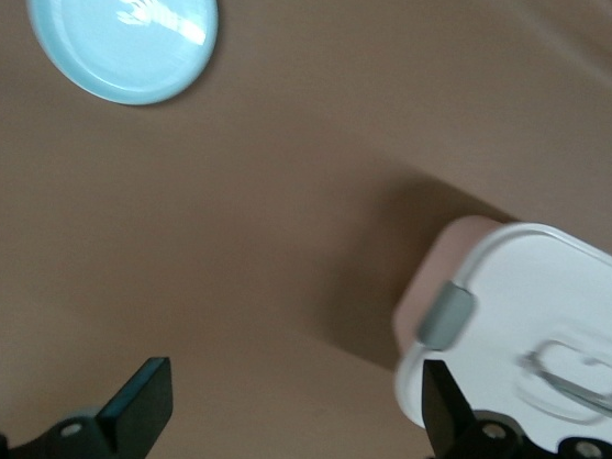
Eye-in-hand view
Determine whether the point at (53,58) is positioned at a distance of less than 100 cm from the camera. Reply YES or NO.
YES
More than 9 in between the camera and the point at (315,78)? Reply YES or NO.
YES
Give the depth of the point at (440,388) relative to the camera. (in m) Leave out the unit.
0.128
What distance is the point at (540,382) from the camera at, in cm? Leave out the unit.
41.9
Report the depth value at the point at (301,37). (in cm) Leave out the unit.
46.7
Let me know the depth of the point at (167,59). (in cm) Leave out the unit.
46.3
